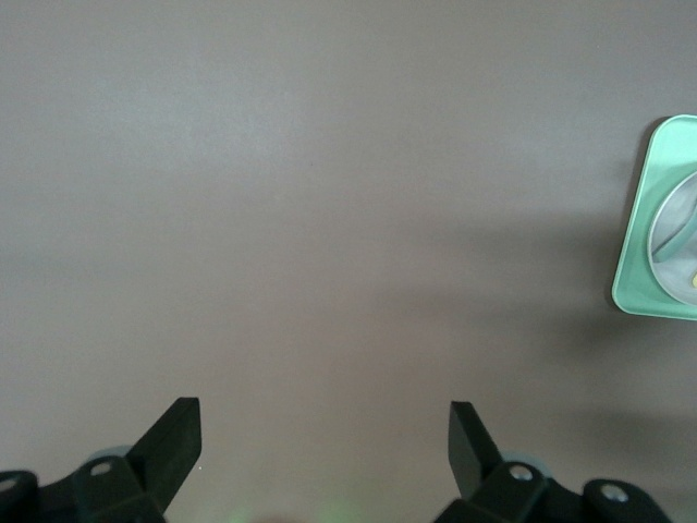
Input: How far does point (86, 380) lie from the point of view of this shot? (in millimeters) Leave out the unit.
Output: 619
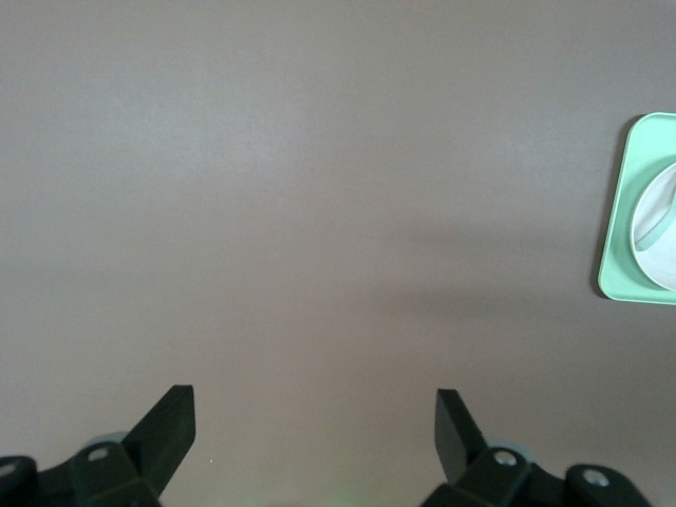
Input: How far does point (445, 48) lie from the point of view of this shot? (in millimeters) Leave out the unit.
Output: 545
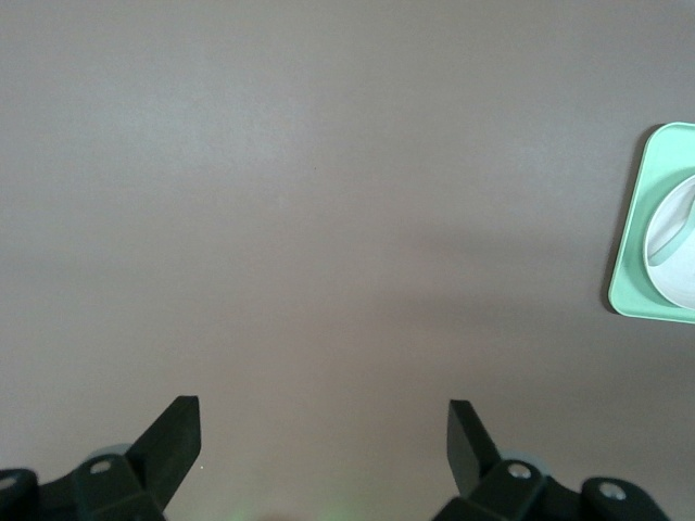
Input: How far does point (169, 473) lie from the point of view of this shot? (in millimeters) Leave out the unit.
Output: 126
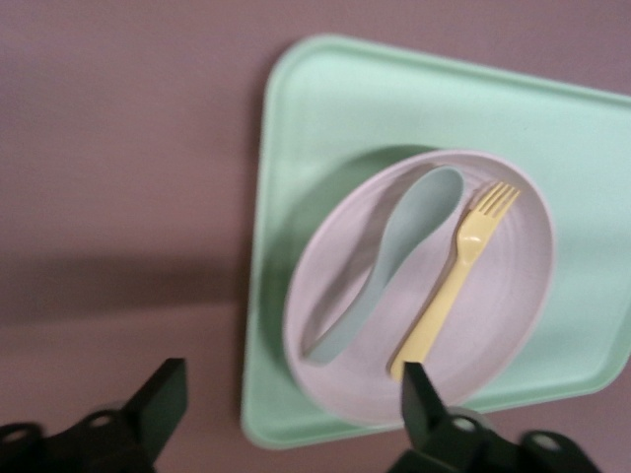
Input: How far does point (615, 189) lie from the point of view of this shot? (in millimeters) Leave out the unit.
Output: 294
